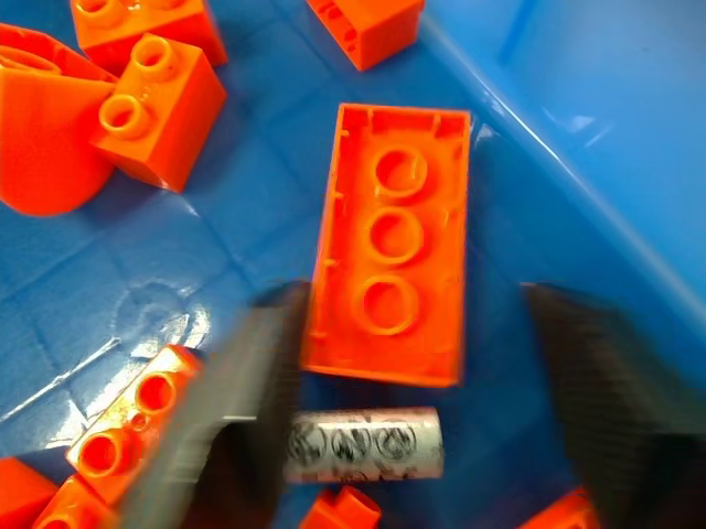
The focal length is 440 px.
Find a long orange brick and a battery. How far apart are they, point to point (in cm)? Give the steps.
Long orange brick: at (393, 290), depth ≈ 9.5 cm
Battery: at (363, 443), depth ≈ 8.9 cm
Gap in the image plane ≈ 3.2 cm
Depth gap = 9.5 - 8.9 = 0.6 cm
Total distance = sqrt(gap in the image plane^2 + depth gap^2) = sqrt(3.2^2 + 0.6^2) = 3.3 cm
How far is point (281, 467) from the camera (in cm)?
7.5
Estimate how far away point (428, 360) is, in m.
0.092
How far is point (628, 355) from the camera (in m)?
0.069
